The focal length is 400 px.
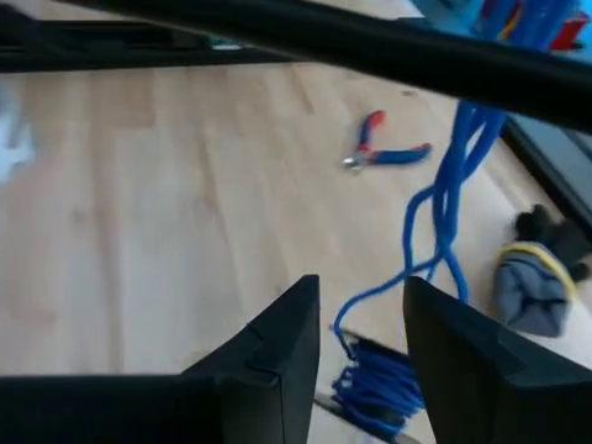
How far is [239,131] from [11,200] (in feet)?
0.711

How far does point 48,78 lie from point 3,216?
19.5 cm

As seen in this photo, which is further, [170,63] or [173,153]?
[170,63]

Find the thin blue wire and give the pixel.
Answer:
(456, 167)

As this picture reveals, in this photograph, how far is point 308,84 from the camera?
1.679ft

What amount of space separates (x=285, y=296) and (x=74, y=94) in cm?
45.8

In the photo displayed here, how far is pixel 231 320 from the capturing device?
0.313 m

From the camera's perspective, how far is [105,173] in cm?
38.8

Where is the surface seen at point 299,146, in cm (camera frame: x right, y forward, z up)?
(0.4, 44.1, 8.3)

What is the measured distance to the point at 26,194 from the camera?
1.195ft

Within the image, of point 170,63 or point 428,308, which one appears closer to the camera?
point 428,308

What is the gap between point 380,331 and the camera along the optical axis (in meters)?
0.319

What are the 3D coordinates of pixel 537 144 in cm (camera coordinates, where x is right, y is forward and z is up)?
(29.8, 46.9, 9.5)

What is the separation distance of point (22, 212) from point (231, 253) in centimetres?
17.8

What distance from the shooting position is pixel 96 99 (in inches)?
17.73

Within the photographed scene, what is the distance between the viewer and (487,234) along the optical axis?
39.2 cm

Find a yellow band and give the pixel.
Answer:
(550, 259)

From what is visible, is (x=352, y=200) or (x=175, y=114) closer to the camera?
(x=352, y=200)

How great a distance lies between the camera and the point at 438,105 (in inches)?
20.49
